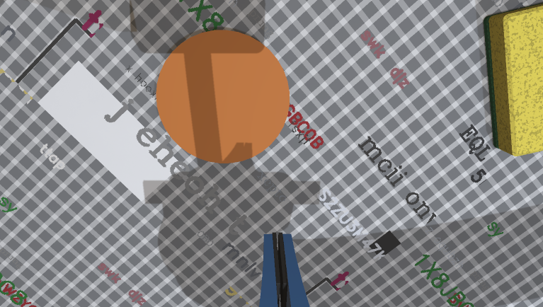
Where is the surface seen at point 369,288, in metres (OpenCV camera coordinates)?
(0.081, 0.112, 0.345)

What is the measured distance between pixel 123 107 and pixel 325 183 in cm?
16.0

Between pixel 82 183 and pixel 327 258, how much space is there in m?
0.20

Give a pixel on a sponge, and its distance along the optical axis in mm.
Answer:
(525, 77), 274 mm

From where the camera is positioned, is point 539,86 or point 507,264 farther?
point 507,264

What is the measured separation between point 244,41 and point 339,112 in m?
0.09

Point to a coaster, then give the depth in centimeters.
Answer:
(222, 96), 29.4 centimeters

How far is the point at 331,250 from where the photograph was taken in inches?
13.16

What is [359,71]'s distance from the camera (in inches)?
11.67

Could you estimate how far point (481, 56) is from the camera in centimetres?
29.6

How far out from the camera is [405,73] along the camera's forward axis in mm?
297

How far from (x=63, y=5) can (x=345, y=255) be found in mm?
277

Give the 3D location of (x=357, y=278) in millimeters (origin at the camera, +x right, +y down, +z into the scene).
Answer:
(70, 103, 342)

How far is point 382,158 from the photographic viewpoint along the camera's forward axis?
314 millimetres

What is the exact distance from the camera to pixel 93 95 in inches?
11.64

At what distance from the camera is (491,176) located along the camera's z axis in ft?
1.05

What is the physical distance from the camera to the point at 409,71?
29.7 cm
